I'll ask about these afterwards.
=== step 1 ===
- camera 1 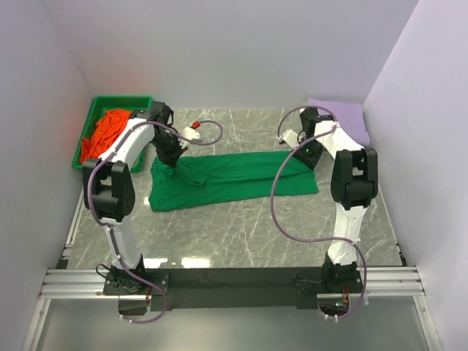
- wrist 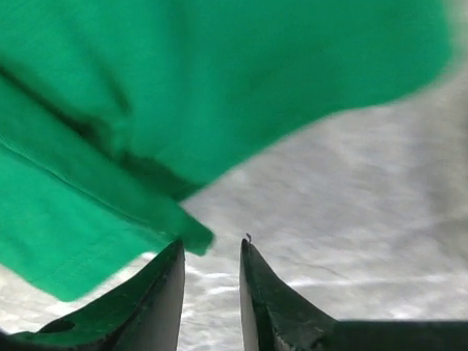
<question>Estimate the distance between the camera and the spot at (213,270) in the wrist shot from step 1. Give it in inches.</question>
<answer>8.4</answer>
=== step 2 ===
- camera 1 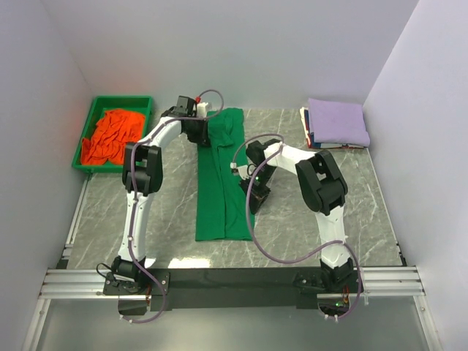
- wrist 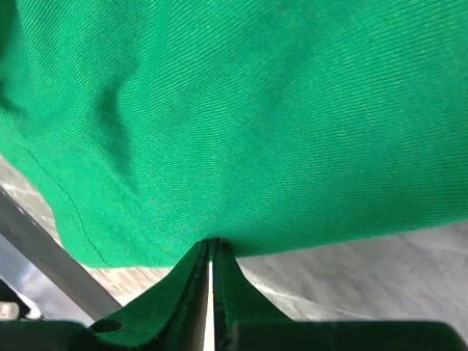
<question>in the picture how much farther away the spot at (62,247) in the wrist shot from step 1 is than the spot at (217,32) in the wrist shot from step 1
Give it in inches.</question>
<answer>2.1</answer>
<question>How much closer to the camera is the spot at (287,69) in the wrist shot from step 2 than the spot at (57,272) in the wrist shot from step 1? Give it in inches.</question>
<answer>4.1</answer>
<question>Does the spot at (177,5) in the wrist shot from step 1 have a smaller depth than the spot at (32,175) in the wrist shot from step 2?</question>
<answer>Yes.</answer>
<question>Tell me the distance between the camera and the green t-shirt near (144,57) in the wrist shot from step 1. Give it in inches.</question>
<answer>5.0</answer>
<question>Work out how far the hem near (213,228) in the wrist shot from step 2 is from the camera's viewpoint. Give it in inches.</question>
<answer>5.4</answer>
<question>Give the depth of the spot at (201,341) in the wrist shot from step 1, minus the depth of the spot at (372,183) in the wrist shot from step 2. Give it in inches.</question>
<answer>7.2</answer>
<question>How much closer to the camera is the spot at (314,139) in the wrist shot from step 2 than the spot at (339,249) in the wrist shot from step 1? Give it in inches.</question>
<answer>4.9</answer>
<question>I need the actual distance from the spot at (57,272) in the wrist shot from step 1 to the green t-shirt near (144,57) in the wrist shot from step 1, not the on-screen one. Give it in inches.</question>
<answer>4.7</answer>
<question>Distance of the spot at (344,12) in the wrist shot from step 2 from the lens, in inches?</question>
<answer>2.8</answer>
